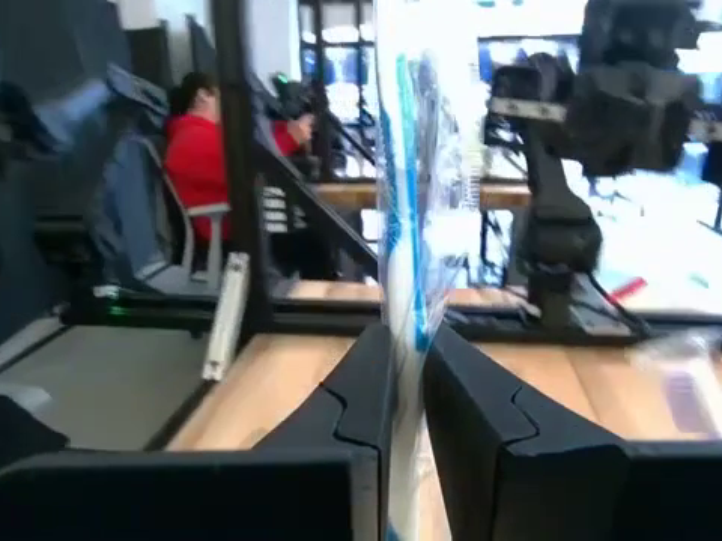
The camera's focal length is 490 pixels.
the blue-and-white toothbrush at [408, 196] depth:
106 mm.
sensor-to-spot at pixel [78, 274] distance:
646 mm.
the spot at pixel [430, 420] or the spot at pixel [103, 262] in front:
The spot at pixel [430, 420].
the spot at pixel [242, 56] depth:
513 mm.
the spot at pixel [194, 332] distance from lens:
624 mm.
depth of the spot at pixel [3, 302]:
2400 mm.
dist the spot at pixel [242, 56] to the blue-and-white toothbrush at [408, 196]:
477 mm.
